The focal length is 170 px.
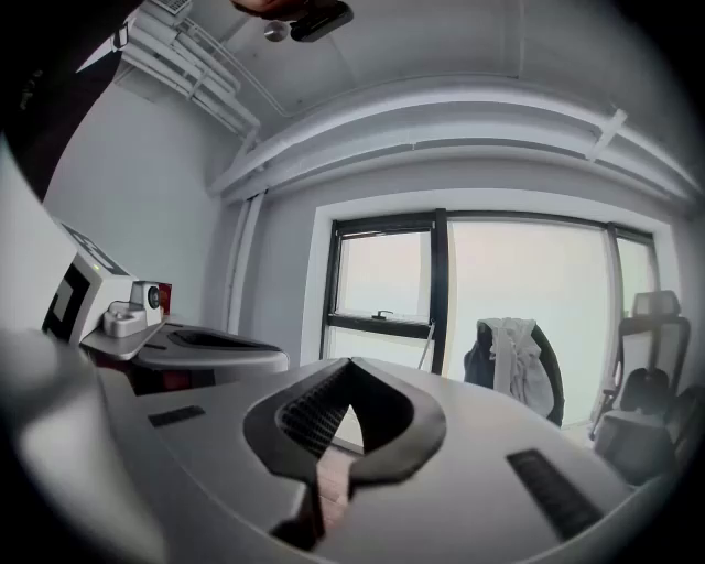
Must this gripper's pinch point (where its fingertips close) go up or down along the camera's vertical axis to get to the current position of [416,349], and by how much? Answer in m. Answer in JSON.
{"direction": "down", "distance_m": 0.466}

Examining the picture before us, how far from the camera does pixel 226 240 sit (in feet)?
4.956

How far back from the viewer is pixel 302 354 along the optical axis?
1.145 metres

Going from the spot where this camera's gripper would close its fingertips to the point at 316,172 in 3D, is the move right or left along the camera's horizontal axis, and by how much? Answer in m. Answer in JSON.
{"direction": "left", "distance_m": 0.284}

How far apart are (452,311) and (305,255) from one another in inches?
45.38

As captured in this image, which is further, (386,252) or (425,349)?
(386,252)

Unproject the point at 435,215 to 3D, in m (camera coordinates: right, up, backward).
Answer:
(0.609, 0.482, -1.126)

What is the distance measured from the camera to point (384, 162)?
1.002 meters

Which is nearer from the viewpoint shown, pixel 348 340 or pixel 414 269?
pixel 414 269

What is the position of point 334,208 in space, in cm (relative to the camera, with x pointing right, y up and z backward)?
(-15.6, 57.0, -126.8)

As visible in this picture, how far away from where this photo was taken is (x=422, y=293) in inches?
47.22

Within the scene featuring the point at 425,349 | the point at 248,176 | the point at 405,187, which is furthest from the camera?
the point at 248,176

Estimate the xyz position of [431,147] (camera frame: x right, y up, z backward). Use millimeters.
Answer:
(474, 815, -808)

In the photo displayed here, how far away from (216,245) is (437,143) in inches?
82.02

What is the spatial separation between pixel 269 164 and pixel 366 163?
30.48 inches

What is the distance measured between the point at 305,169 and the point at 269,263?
86.2 cm

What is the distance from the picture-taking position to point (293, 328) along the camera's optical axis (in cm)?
119.2

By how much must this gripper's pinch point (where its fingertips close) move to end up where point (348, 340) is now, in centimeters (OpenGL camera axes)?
(-3.8, -46.7, -126.6)

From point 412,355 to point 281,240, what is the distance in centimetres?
143.4

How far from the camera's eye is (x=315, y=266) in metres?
1.296

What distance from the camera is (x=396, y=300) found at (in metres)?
1.277

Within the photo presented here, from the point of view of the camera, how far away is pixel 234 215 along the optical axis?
1.559 meters

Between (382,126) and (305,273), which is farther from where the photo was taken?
(305,273)

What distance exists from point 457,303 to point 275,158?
173.1 cm

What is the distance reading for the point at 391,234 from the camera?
1301 mm

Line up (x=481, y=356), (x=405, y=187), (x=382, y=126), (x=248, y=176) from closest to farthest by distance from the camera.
(x=481, y=356) → (x=382, y=126) → (x=405, y=187) → (x=248, y=176)

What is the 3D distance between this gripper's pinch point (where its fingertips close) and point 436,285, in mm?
1116
